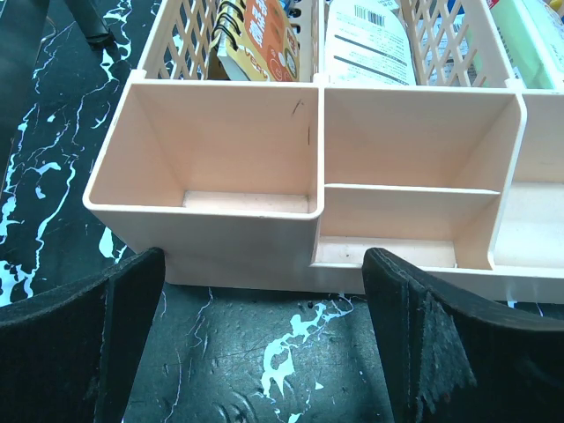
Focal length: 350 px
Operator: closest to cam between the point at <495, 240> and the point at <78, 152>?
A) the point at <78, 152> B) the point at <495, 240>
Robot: B
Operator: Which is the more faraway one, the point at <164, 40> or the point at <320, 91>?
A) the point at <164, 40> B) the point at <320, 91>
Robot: A
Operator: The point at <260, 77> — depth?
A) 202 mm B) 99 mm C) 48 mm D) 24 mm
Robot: A
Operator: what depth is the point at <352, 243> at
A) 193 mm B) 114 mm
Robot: A
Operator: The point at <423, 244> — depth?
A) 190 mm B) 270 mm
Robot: A
